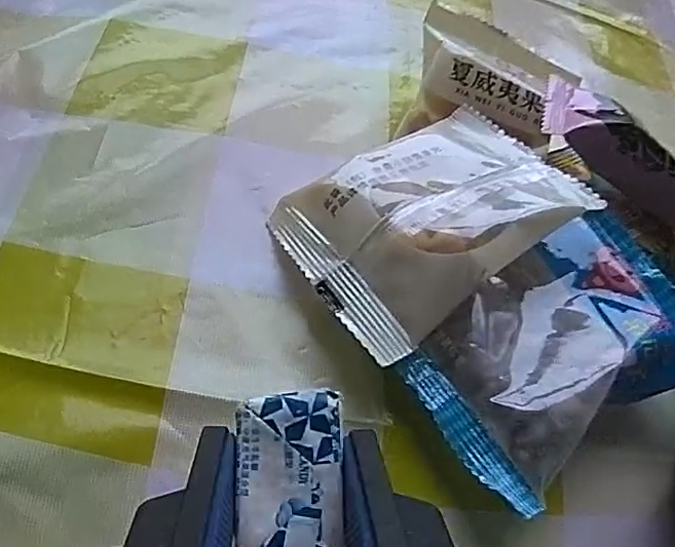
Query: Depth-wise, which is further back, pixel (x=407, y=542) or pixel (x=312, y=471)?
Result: pixel (x=312, y=471)
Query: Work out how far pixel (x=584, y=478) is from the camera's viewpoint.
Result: about 0.17 m
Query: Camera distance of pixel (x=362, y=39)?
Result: about 0.26 m
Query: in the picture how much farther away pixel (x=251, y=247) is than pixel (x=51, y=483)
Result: about 0.05 m
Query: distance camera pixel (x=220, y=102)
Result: about 0.21 m
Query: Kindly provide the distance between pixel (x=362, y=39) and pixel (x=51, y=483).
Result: about 0.21 m
